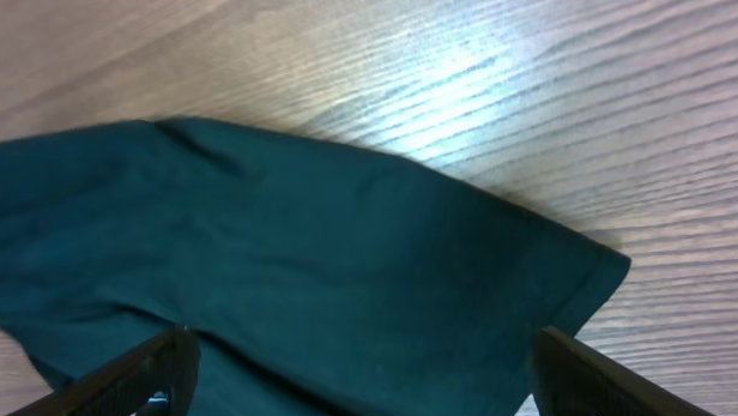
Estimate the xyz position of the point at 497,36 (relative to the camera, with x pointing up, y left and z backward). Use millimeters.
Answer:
(109, -82, -247)

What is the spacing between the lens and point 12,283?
0.380 m

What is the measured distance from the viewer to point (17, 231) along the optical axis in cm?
36.7

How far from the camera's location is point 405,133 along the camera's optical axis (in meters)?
0.272

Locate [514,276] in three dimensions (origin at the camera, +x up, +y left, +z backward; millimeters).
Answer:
(-46, -99, -266)

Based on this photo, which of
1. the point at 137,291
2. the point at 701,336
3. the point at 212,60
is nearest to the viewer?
the point at 701,336

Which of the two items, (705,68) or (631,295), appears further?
(631,295)

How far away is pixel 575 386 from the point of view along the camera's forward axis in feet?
0.250

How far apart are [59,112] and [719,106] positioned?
0.504 m

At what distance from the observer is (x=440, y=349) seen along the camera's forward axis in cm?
28.8

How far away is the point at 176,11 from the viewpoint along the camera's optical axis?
11.92 inches

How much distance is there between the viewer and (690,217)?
9.27 inches

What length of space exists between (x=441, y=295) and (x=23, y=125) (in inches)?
16.47

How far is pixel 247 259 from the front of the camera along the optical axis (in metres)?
0.318

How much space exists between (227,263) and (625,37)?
0.323m

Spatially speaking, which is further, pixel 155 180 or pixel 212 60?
pixel 155 180

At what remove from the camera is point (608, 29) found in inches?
9.12

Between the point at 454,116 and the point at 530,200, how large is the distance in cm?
7.5

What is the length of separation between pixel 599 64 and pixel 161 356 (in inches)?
10.55

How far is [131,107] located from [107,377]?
1.080 ft

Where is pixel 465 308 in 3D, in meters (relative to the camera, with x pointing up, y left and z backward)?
(-0.072, -0.069, -0.278)

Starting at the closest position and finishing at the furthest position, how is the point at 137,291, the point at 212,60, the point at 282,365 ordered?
the point at 212,60 → the point at 282,365 → the point at 137,291
